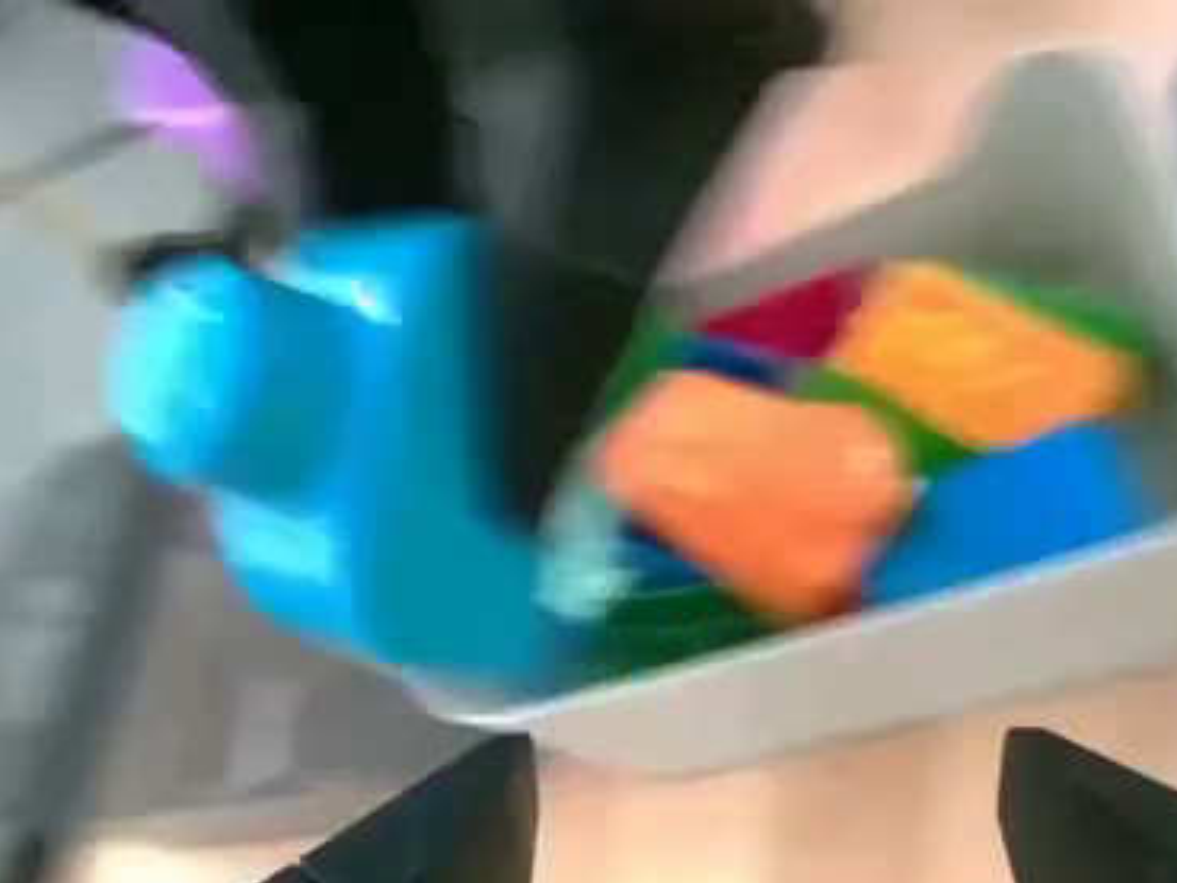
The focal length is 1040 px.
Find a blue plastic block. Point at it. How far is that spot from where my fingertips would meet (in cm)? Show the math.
Where the fingertips would meet: pixel (761, 764), depth: about 11.0 cm
Blue plastic block: pixel (1028, 505), depth: about 21.5 cm
Ahead = object depth - fingertip depth = 21.5 - 11.0 = 10.5 cm
Right of the fingertips: about 6.6 cm
Down from the fingertips: about -3.5 cm
Distance = sqrt(ahead^2 + right^2 + down^2) = sqrt(10.5^2 + 6.6^2 + (-3.5)^2) = 12.9 cm
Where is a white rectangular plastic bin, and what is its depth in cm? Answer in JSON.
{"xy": [1051, 202], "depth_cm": 26.6}
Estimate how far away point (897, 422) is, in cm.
24.5
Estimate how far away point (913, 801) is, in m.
0.267
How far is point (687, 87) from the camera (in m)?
0.139
